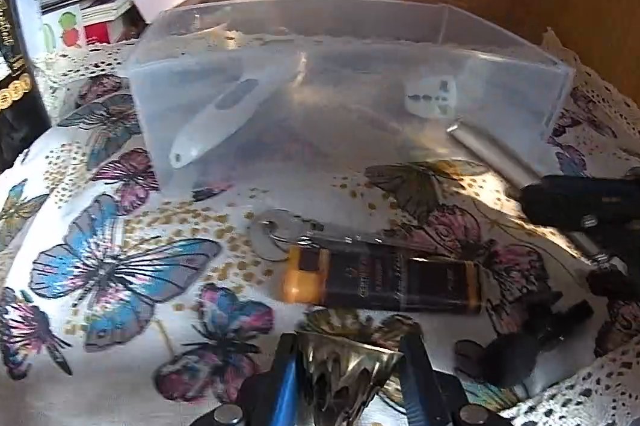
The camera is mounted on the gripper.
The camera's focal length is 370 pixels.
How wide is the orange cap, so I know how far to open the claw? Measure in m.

0.016 meters

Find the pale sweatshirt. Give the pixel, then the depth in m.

No pale sweatshirt in view, so I can't say.

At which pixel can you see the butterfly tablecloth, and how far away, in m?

(124, 273), 0.140 meters

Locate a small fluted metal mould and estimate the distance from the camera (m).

(349, 375), 0.104 meters

